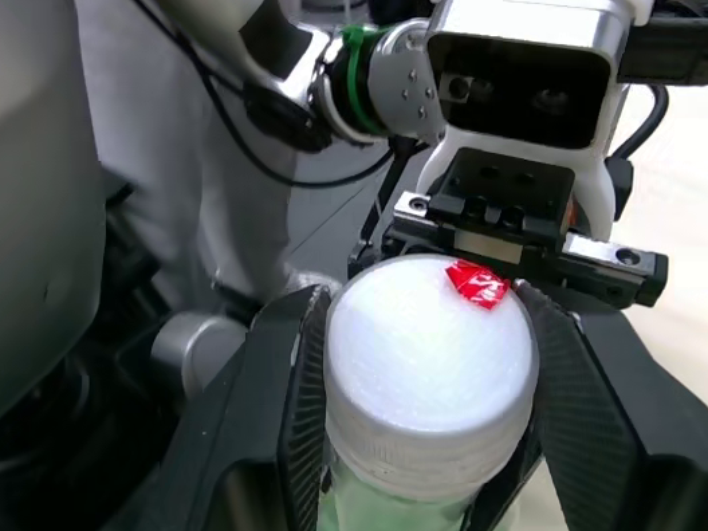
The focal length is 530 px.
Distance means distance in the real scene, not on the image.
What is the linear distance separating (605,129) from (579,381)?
0.07 m

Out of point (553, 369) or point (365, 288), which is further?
point (365, 288)

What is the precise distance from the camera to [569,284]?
0.443 ft

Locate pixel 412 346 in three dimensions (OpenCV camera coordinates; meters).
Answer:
(0.010, 0.014, 0.091)

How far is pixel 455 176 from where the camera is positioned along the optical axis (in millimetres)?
145

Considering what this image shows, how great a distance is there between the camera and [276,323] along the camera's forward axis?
81 millimetres

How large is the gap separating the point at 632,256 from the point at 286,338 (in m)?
0.10

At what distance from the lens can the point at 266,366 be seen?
0.07 metres

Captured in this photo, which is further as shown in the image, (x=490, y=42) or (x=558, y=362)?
(x=490, y=42)

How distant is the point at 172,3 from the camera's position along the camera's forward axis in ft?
0.92

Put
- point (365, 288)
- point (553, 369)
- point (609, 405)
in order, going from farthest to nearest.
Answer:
point (365, 288), point (553, 369), point (609, 405)

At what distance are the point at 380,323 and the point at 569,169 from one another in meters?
0.08

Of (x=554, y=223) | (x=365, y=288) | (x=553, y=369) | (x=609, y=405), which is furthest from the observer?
(x=554, y=223)

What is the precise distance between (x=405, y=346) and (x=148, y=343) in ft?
1.34

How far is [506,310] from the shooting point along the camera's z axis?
9.6cm

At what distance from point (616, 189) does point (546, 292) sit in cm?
8.8

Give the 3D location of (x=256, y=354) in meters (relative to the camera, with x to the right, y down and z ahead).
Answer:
(-0.013, 0.012, 0.073)

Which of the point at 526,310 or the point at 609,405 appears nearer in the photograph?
the point at 609,405

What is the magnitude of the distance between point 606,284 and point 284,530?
0.10 metres

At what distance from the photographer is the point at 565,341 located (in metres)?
0.08

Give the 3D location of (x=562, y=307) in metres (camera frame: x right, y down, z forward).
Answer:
(0.033, 0.007, 0.083)

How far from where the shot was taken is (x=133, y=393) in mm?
428

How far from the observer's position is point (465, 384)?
86 mm
